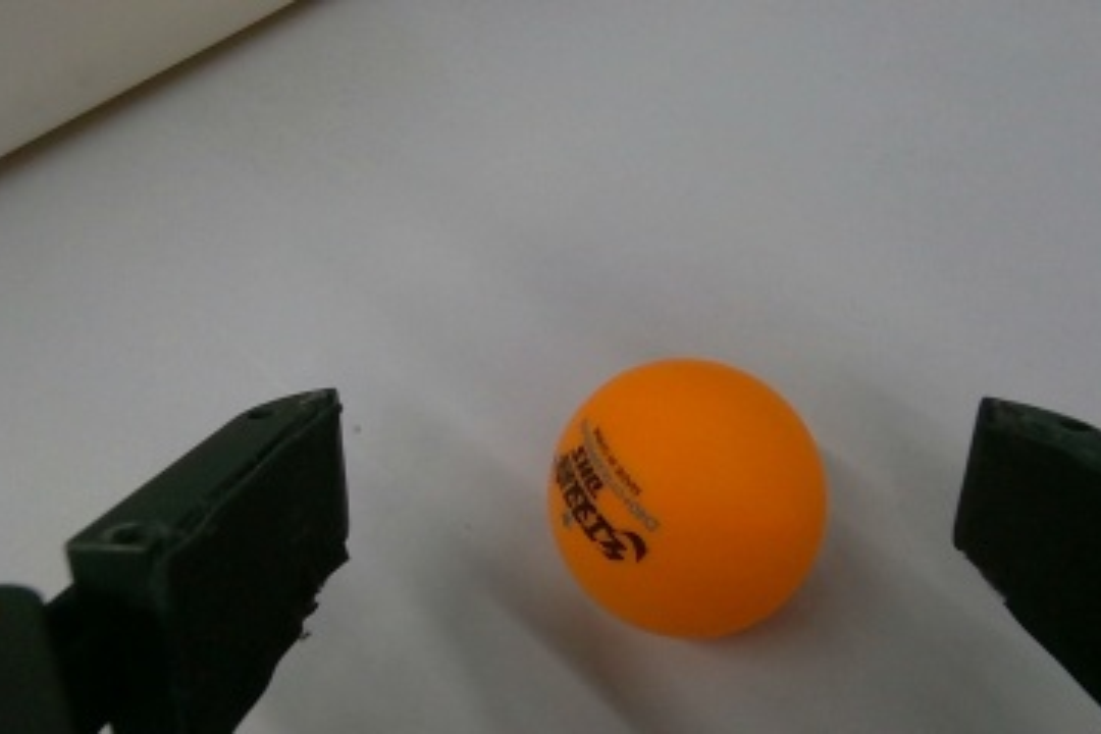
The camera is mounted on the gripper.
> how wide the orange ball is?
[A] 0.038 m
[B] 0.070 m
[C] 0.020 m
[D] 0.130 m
[A]
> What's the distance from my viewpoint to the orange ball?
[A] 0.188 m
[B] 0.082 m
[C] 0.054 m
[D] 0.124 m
[B]
